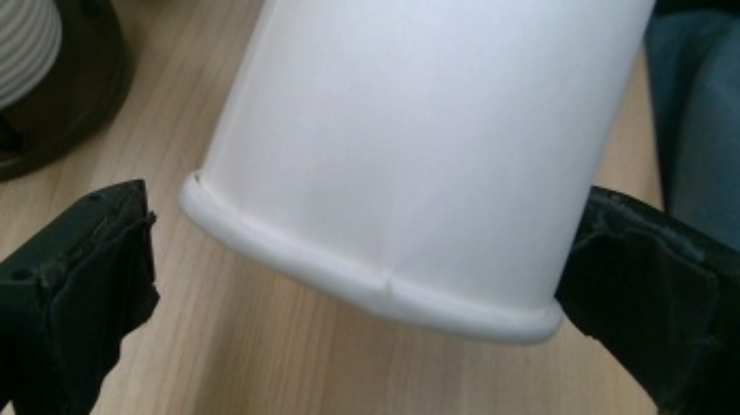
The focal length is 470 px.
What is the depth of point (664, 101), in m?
0.24
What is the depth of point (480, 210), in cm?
6.6
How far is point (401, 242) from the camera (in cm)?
6.6
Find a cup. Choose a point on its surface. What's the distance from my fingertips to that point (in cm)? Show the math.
Where the fingertips would meet: at (342, 205), depth ≈ 11.2 cm
Cup: at (426, 123), depth ≈ 6.4 cm
Forward = object depth − fingertip depth = 6.4 − 11.2 = -4.8 cm
Right of the fingertips ≈ 0.7 cm
Down from the fingertips ≈ -1.2 cm
Straight-line distance = √(forward² + right² + down²) = √((-4.8)² + 0.7² + (-1.2)²) = 5.0 cm
